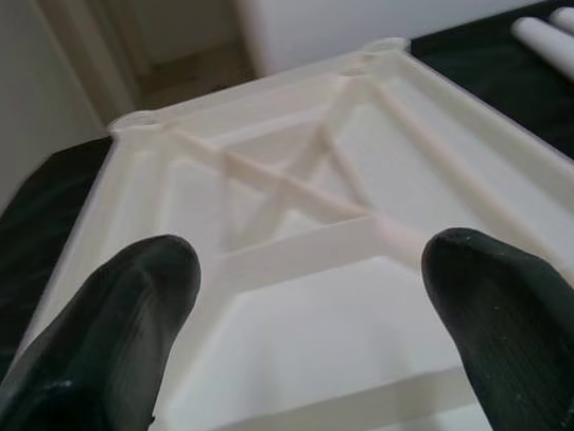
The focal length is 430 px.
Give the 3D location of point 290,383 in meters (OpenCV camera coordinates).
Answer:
(0.001, 0.072, 0.182)

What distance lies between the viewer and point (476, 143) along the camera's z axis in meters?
0.288

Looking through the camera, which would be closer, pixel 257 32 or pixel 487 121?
pixel 487 121

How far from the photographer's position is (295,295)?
0.742 feet

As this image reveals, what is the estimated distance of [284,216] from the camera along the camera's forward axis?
0.287 m

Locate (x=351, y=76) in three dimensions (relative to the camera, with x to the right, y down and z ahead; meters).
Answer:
(0.066, -0.141, 0.440)

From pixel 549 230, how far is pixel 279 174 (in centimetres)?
18.2

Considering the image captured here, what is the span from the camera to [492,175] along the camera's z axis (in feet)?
0.850

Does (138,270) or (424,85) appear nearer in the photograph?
(138,270)

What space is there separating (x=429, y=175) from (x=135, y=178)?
24.6cm

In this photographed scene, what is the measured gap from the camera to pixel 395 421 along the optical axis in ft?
0.517

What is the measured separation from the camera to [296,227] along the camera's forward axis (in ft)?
0.897

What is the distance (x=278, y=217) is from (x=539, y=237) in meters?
0.149

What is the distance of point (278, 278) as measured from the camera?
23.7 centimetres

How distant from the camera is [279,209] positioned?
0.963 ft

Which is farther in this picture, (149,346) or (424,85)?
(424,85)

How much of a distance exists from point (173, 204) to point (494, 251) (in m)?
0.285

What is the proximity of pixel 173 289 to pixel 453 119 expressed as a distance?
290 mm

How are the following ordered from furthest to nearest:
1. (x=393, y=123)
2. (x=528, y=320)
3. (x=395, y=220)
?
1. (x=393, y=123)
2. (x=395, y=220)
3. (x=528, y=320)

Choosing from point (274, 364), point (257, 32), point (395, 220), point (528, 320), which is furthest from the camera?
point (257, 32)

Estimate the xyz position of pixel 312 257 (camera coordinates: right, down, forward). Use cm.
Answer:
(1.4, 2.4, 24.3)

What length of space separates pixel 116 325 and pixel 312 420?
12.6cm

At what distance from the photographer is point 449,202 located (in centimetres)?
25.6
